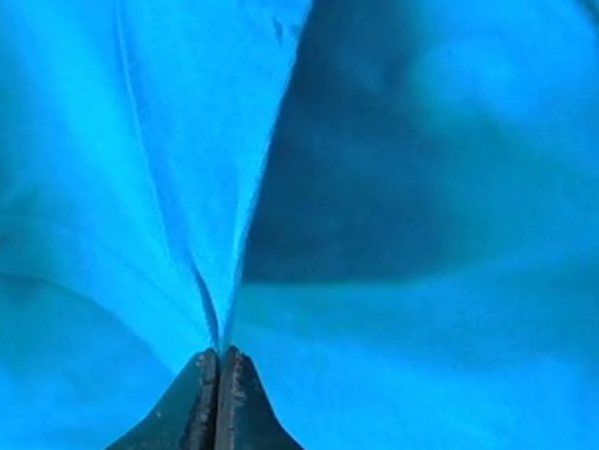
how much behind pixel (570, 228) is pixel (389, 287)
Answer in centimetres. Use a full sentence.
From the camera, pixel (389, 287) is more distant than pixel (570, 228) by 2.6 cm.
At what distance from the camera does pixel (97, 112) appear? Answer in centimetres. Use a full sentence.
Looking through the camera, pixel (97, 112) is about 22.2 cm away.
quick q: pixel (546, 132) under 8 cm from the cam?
No
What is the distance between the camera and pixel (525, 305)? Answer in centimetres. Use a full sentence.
Pixel (525, 305) is at a depth of 16.6 cm.
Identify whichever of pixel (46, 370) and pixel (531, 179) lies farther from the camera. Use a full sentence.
As for pixel (46, 370) and pixel (531, 179), the farther away is pixel (46, 370).
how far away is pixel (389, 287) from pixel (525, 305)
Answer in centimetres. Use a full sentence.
The estimated distance from pixel (389, 287) to pixel (525, 305) is 3.1 cm.
